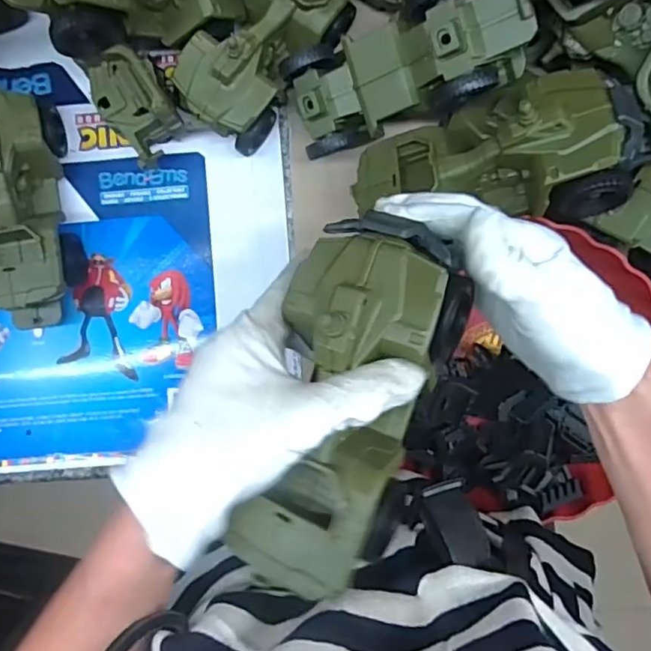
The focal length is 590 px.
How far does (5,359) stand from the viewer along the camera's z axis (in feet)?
1.67

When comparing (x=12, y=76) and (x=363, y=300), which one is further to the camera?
(x=12, y=76)

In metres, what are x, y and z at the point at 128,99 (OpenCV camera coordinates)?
(-0.157, -0.180, 0.459)

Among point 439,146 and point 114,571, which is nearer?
point 114,571

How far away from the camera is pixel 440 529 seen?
1.091 ft

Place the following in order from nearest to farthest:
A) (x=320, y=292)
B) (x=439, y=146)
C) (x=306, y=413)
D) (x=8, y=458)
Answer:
(x=306, y=413)
(x=320, y=292)
(x=439, y=146)
(x=8, y=458)

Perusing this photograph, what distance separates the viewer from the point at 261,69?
474mm

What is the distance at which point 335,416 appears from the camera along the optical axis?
26.8 centimetres

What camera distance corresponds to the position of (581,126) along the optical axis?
1.227 ft

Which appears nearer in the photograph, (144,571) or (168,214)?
(144,571)

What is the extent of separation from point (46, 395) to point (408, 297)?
1.222 feet

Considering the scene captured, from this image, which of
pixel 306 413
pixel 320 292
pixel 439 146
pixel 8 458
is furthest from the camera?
pixel 8 458

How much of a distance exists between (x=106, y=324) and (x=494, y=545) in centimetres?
35.7

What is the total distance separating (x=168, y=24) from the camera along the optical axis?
0.47m

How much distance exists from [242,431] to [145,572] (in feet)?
0.28

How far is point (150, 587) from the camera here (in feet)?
0.93

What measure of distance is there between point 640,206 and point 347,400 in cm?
29.3

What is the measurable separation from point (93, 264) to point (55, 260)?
65 millimetres

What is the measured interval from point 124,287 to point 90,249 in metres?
0.04

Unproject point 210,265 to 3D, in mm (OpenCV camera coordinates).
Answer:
(-103, -53, 519)

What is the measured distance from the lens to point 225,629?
0.933 feet

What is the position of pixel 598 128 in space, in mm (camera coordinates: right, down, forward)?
(167, -122, 373)

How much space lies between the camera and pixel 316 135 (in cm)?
48.4
